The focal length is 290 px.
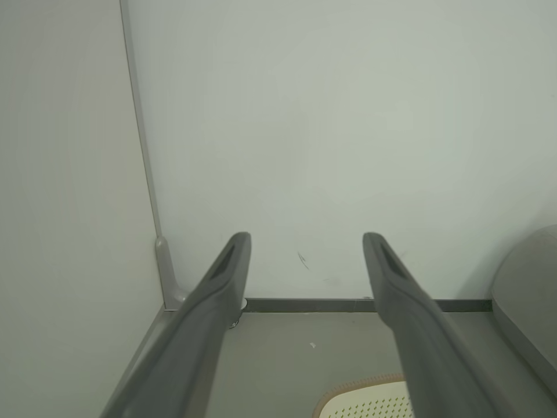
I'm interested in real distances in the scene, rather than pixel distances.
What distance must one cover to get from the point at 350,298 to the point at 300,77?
1.918 ft

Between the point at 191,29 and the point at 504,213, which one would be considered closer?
the point at 191,29

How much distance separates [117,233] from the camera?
52.9 cm

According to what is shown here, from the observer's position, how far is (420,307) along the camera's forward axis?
0.073 metres

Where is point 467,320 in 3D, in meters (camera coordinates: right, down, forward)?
(0.547, 0.327, 0.764)

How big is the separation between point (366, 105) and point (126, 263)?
55.5cm

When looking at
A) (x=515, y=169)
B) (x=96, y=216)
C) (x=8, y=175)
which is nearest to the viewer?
(x=8, y=175)

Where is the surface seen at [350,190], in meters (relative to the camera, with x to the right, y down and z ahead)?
(0.166, -0.043, 0.639)

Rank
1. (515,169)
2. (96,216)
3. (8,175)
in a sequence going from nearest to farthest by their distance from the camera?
(8,175) → (96,216) → (515,169)

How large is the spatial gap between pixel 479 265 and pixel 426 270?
0.499 feet

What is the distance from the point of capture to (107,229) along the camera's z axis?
500mm

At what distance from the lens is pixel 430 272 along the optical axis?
737mm

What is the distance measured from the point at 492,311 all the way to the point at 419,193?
49.5cm

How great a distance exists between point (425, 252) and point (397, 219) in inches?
5.24

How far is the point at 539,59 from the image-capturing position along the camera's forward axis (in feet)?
1.612

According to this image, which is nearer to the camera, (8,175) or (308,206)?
(8,175)

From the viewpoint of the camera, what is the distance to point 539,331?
54.7 cm

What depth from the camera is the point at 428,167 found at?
23.85 inches

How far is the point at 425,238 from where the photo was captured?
27.16 inches

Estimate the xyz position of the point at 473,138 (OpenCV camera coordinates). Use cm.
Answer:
(42.9, -15.5, 57.0)

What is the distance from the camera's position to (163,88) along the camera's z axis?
1.835ft

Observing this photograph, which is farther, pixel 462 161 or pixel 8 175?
pixel 462 161

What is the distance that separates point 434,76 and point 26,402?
803 mm
